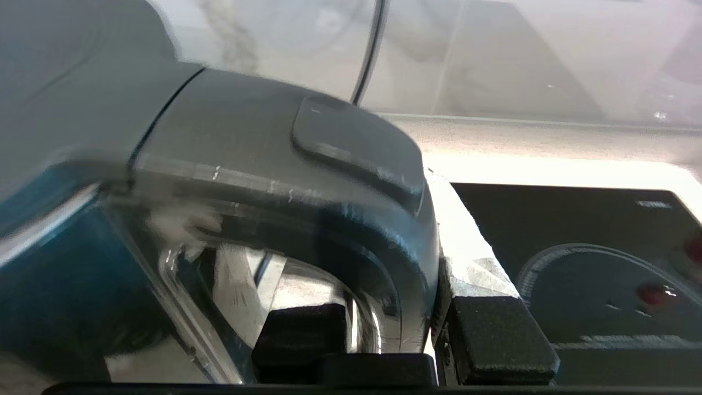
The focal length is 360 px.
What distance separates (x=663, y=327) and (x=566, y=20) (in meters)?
0.294

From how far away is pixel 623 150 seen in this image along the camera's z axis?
44.6 centimetres

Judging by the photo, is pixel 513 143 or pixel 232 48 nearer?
pixel 232 48

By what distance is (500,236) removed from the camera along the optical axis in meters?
0.356

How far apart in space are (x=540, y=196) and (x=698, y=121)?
0.246 meters

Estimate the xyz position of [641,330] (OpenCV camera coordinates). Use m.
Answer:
(0.249, 0.112, 0.301)

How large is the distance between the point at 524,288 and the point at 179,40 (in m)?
0.392

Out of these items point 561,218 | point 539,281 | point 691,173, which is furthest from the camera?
point 691,173

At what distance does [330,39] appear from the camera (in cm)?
34.2

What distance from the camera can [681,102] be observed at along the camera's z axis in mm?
418

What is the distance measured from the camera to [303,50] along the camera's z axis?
1.140ft

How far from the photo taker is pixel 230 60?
35.0 centimetres

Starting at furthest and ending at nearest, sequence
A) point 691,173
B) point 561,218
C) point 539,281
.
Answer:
point 691,173 → point 561,218 → point 539,281

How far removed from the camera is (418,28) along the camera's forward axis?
1.115 ft

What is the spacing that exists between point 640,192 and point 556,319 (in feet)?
0.760

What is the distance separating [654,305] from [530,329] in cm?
34.6

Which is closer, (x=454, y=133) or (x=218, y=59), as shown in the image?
(x=218, y=59)

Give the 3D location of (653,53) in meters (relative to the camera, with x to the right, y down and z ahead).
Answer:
(0.319, -0.155, 0.371)

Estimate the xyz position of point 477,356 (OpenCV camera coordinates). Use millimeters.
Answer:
(25, 31, 69)

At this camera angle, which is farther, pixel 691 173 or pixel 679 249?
pixel 691 173

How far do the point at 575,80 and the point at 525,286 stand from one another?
23.8 cm

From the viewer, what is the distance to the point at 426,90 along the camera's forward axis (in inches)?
15.25

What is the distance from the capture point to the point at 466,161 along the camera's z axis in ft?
1.401
